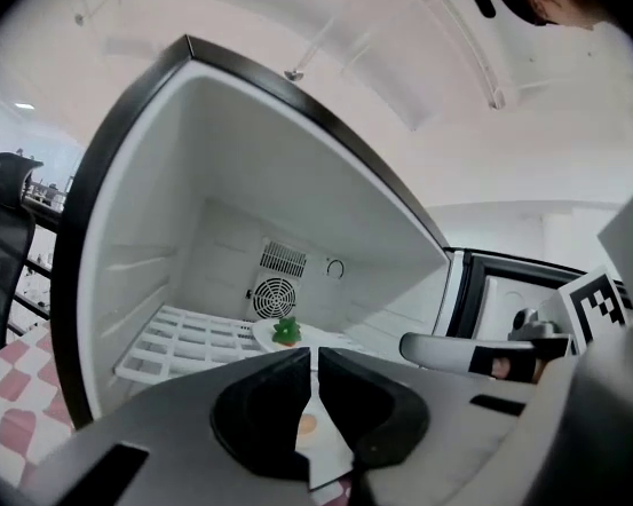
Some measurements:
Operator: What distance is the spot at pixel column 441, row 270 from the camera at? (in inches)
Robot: 9.6 inches.
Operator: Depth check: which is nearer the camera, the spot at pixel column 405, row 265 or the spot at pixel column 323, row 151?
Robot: The spot at pixel column 323, row 151 is closer to the camera.
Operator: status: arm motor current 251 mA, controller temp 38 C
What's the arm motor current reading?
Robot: 251 mA
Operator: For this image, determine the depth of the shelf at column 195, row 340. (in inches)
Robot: It's 5.9 inches away.
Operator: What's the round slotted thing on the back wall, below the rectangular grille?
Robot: A round vent or fan cover
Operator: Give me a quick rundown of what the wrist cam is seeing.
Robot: The camera is looking into an open, mostly empty white compartment with a dark outer edge, like a fridge or freezer. A white plate with a small green item sits on a white slatted rack inside, and black gripper fingers are in the foreground. There's a pink and white checkered surface at the lower left and part of a person's head at the top right.
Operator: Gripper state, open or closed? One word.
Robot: Open
